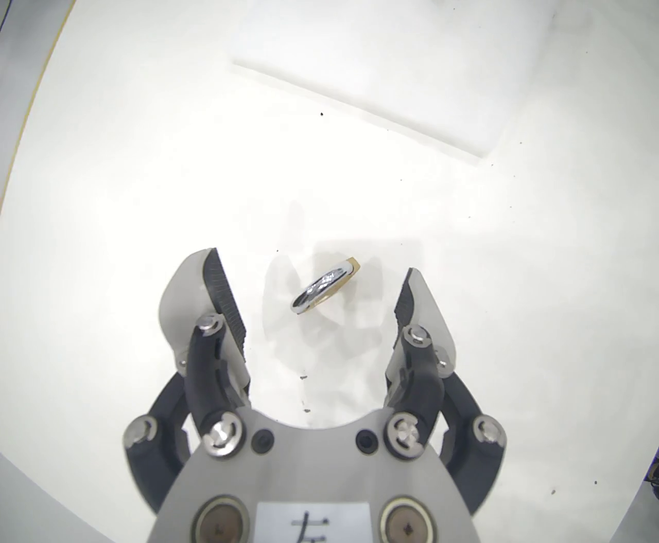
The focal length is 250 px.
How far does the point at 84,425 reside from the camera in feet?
0.663

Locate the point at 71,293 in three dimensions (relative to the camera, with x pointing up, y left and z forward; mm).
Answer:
(-19, 217, 202)

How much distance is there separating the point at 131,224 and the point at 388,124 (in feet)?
0.683

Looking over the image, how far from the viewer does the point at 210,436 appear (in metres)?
0.058

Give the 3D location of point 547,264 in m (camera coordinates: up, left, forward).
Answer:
(0.005, -0.146, 0.150)

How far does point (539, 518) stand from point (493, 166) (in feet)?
0.819

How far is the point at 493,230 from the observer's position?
154 mm

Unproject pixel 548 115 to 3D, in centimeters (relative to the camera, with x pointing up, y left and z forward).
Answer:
(10.2, -14.9, 14.8)

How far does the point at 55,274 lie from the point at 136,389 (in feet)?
0.420

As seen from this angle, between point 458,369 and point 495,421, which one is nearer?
point 495,421

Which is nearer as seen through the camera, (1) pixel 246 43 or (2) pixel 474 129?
(2) pixel 474 129

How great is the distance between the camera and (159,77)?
18.6 cm

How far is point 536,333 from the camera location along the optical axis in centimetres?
15.2

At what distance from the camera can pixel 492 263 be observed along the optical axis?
155 mm

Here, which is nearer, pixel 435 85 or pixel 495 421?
pixel 495 421

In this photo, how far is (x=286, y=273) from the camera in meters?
0.174

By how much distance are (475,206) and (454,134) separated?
49mm

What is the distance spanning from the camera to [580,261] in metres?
0.147

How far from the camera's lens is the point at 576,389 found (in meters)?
0.148

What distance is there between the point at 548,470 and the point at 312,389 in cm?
17.3

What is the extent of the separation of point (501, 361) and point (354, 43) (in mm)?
237
